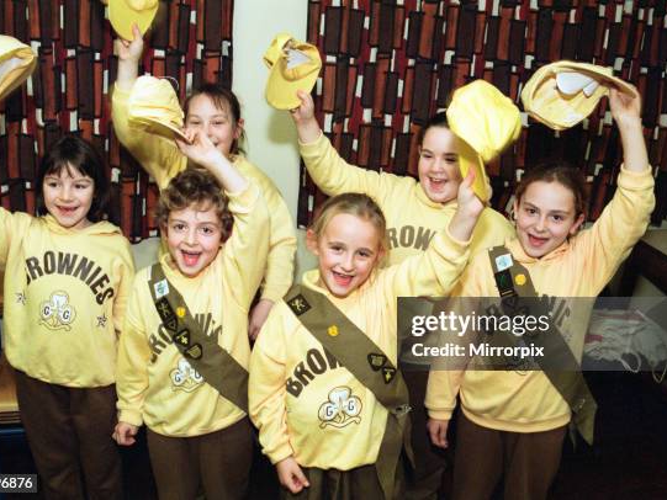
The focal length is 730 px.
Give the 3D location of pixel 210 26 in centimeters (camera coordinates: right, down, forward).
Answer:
(-40, -72, 234)

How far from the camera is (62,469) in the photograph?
2.13m

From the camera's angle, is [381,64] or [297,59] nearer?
[297,59]

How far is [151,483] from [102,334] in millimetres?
690

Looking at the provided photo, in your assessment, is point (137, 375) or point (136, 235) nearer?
point (137, 375)

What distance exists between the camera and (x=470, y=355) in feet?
6.41

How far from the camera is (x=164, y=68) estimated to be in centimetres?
236

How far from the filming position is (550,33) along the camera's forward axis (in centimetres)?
256

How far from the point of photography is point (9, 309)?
1.99 m

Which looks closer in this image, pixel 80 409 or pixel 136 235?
pixel 80 409

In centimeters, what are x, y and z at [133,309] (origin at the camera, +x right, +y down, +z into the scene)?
(-51, 15, 185)

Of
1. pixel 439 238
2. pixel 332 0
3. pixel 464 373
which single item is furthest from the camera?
pixel 332 0

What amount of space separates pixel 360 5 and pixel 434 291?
1.17 metres

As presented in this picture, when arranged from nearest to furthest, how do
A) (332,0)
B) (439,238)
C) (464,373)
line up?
(439,238), (464,373), (332,0)

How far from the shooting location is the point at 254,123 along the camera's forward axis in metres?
2.56

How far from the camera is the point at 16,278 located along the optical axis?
6.43ft

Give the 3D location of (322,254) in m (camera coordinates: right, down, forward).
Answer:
(-0.03, 0.01, 1.74)

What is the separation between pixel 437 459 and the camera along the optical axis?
234 centimetres

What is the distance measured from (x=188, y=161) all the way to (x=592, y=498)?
5.72ft

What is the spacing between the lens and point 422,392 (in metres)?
2.24

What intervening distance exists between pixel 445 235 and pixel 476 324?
1.45 feet

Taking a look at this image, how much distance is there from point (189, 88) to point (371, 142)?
0.65 meters

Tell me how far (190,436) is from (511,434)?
85 cm
